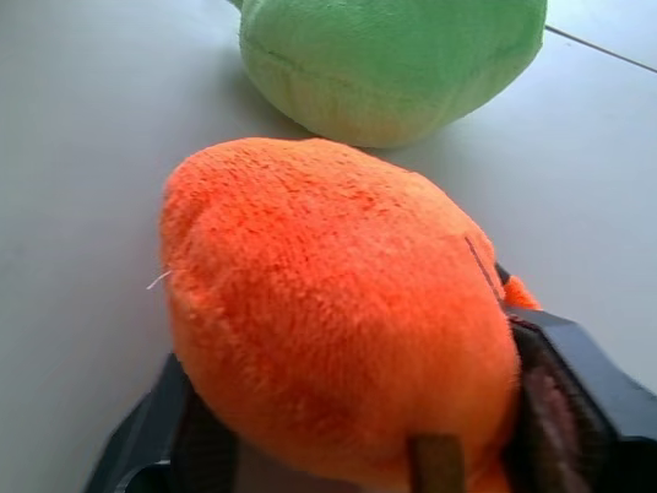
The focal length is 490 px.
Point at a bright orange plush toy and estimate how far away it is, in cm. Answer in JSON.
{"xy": [338, 308], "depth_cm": 6.4}
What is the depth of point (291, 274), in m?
0.066
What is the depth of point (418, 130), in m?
0.134
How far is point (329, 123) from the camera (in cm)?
13.2
